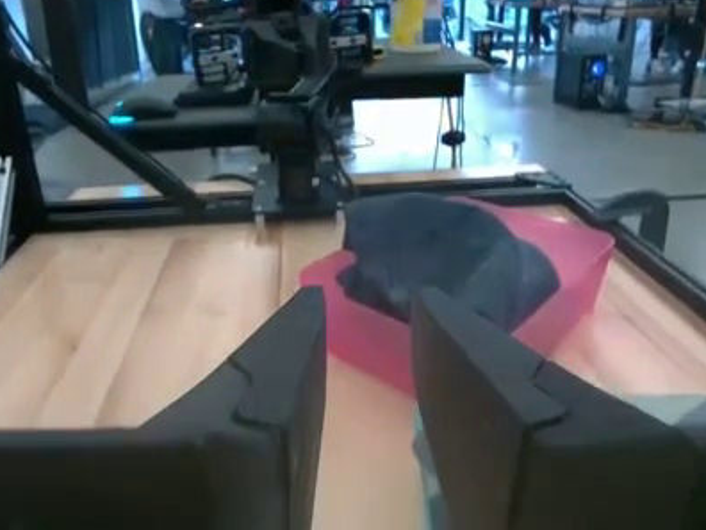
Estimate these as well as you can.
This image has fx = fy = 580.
Would lining up on the blue hat at pixel (448,254) mean heading right?
Options: Yes | No
Yes
What forward advance puts the fingertips level with the blue hat at pixel (448,254)?
Options: 0.13 m | 0.21 m | 0.36 m
0.36 m
